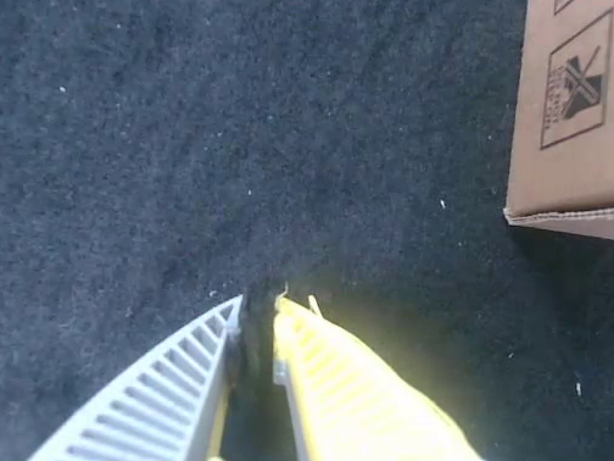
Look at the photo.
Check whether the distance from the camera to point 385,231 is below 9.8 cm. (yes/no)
no
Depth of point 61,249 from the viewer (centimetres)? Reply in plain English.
Point 61,249 sits 13.2 cm from the camera.
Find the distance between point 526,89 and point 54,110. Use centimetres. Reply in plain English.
The 3D distance between point 526,89 and point 54,110 comes to 11.6 cm.
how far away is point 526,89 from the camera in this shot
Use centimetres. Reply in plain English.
The distance from the camera to point 526,89 comes out to 14.0 cm.
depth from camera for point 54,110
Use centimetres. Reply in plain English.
The camera sees point 54,110 at a depth of 13.4 cm.
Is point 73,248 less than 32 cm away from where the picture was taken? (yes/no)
yes
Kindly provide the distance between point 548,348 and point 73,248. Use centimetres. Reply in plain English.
As the crow flies, point 548,348 to point 73,248 is 12.1 cm.
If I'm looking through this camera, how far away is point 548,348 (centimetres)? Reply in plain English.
Point 548,348 appears at a camera distance of 14.3 cm.
